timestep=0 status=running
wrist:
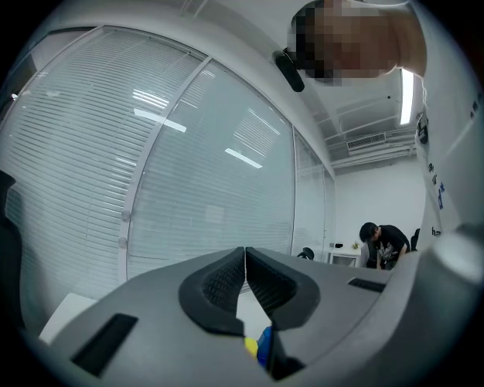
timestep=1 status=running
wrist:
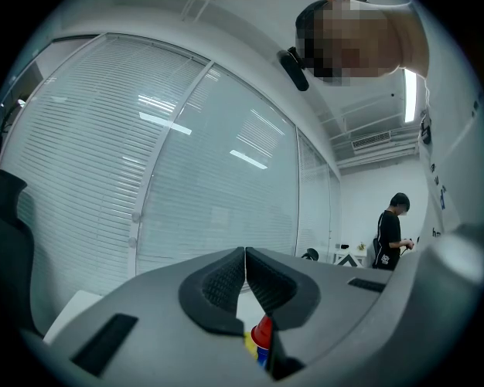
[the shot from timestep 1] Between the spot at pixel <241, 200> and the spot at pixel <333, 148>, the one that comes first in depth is the spot at pixel <241, 200>.
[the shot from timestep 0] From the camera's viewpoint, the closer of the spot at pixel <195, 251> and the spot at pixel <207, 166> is the spot at pixel <195, 251>.
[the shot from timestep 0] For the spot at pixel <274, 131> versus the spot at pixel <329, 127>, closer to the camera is the spot at pixel <274, 131>.
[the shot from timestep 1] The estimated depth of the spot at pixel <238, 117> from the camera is 0.7 metres.
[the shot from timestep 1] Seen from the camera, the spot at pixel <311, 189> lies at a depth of 1.2 metres.
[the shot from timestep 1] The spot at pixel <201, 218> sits 0.5 metres from the camera.
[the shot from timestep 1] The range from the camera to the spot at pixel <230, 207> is 0.6 metres.
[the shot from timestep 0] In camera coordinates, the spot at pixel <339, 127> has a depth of 1.9 metres.
